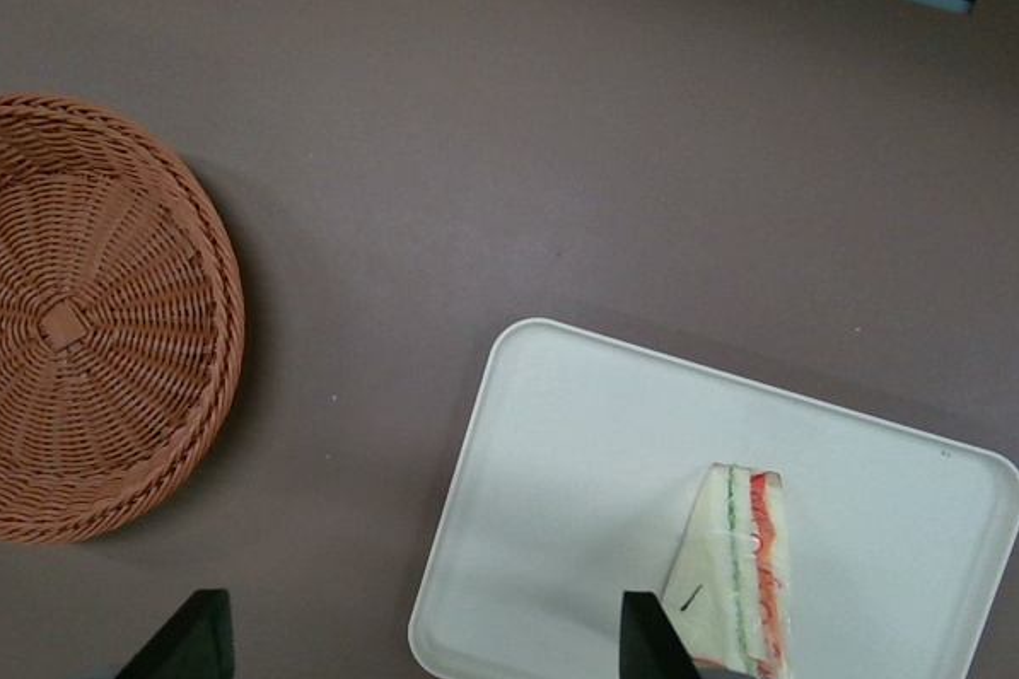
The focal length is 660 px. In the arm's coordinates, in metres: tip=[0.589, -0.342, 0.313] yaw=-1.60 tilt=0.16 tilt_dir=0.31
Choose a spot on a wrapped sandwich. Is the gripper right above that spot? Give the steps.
Wrapped sandwich: at (736, 570)
Where the gripper would land: (484, 453)
Gap right in the image ≈ 0.156 m
Gap up in the image ≈ -0.065 m
Image right, in the arm's axes = (cos(yaw), sin(yaw)) = (cos(-1.60), sin(-1.60)) = (-0.029, -1.000)
Image up, in the arm's axes = (-sin(yaw), cos(yaw)) = (1.000, -0.029)
Move = gap right × image right + gap up × image up = 0.156 × (-0.029, -1.000) + (-0.065) × (1.000, -0.029) = (-0.070, -0.154) m
New position = tip + move = (0.589, -0.342) + (-0.070, -0.154) = (0.519, -0.496) m
Length of the move = √((-0.070)² + (-0.154)²) = 0.169 m
Lined up (within 0.02 m)? 0.169 ≥ 0.02, so no
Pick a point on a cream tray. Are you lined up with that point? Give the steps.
Cream tray: at (579, 481)
Where the gripper would land: (484, 453)
Gap right in the image ≈ 0.067 m
Gap up in the image ≈ -0.020 m
Image right, in the arm's axes = (cos(yaw), sin(yaw)) = (cos(-1.60), sin(-1.60)) = (-0.029, -1.000)
Image up, in the arm's axes = (-sin(yaw), cos(yaw)) = (1.000, -0.029)
Move = gap right × image right + gap up × image up = 0.067 × (-0.029, -1.000) + (-0.020) × (1.000, -0.029) = (-0.022, -0.066) m
New position = tip + move = (0.589, -0.342) + (-0.022, -0.066) = (0.567, -0.408) m
Length of the move = √((-0.022)² + (-0.066)²) = 0.070 m
Lined up (within 0.02 m)? 0.070 ≥ 0.02, so no
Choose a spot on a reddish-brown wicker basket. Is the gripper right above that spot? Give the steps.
Reddish-brown wicker basket: at (58, 318)
Where the gripper would land: (484, 453)
Gap right in the image ≈ -0.304 m
Gap up in the image ≈ 0.100 m
Image right, in the arm's axes = (cos(yaw), sin(yaw)) = (cos(-1.60), sin(-1.60)) = (-0.029, -1.000)
Image up, in the arm's axes = (-sin(yaw), cos(yaw)) = (1.000, -0.029)
Move = gap right × image right + gap up × image up = -0.304 × (-0.029, -1.000) + 0.100 × (1.000, -0.029) = (0.109, 0.301) m
New position = tip + move = (0.589, -0.342) + (0.109, 0.301) = (0.698, -0.041) m
Length of the move = √(0.109² + 0.301²) = 0.320 m
Lined up (within 0.02 m)? 0.320 ≥ 0.02, so no
